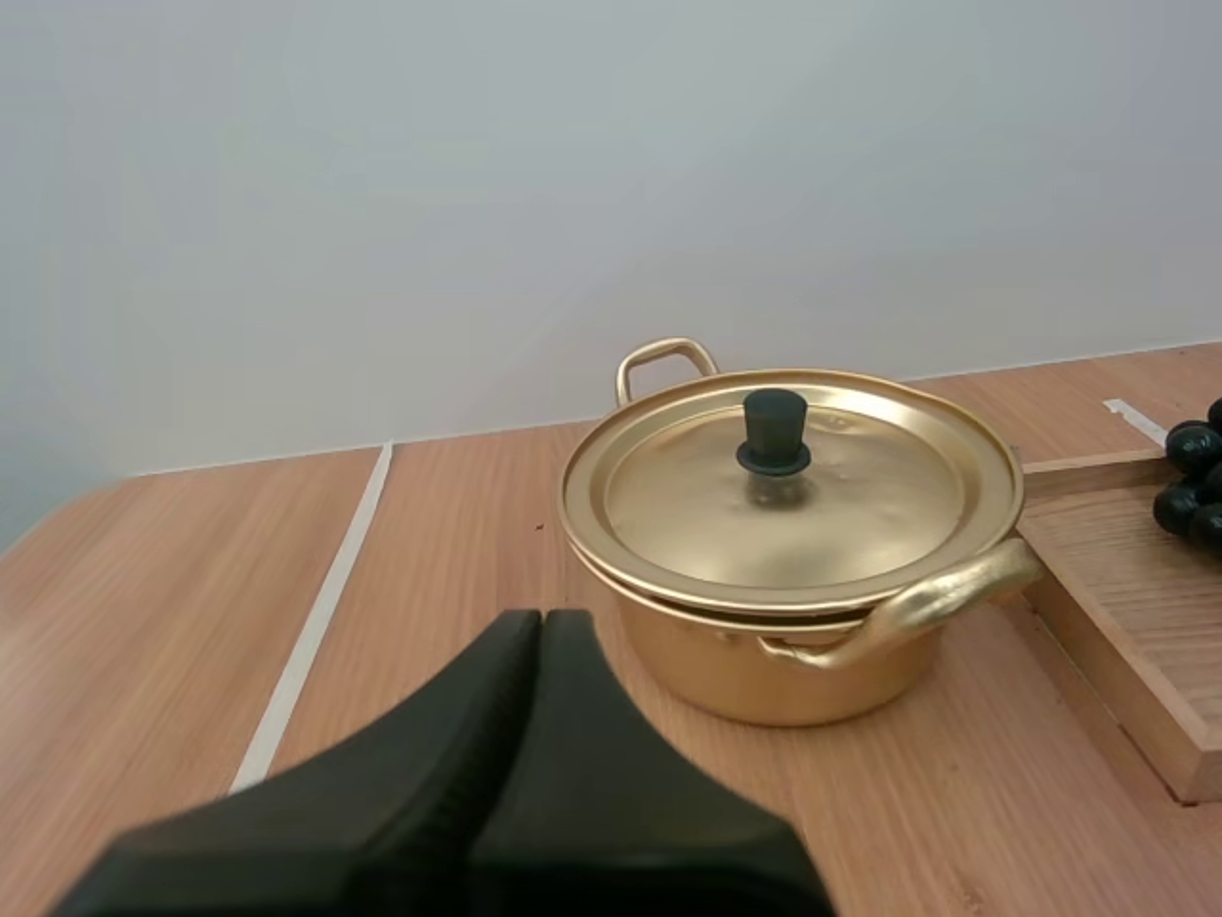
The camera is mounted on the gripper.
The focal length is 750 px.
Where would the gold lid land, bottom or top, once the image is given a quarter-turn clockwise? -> bottom
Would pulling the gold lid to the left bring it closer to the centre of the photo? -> yes
